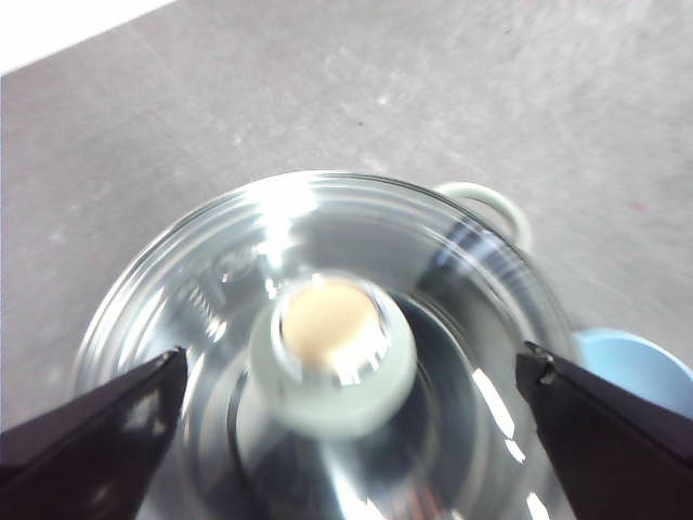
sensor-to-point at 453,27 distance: 568 mm.
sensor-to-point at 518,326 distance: 265 mm.
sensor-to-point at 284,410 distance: 201 mm.
